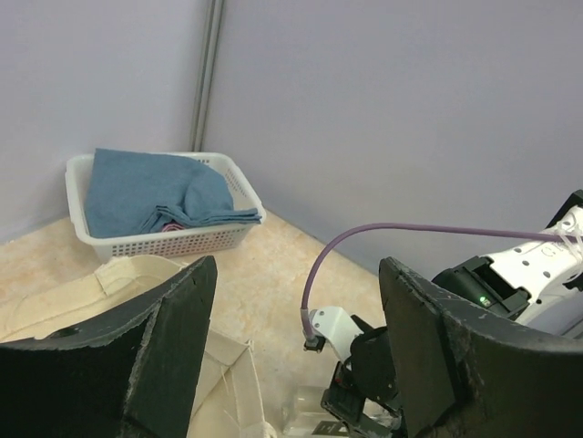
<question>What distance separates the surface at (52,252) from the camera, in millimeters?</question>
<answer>649mm</answer>
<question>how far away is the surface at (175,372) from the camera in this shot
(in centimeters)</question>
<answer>10.2cm</answer>
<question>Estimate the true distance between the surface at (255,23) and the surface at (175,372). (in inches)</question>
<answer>33.1in</answer>
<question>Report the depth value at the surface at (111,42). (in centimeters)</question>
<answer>65.2cm</answer>
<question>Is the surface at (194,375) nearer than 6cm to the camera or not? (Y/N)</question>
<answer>N</answer>
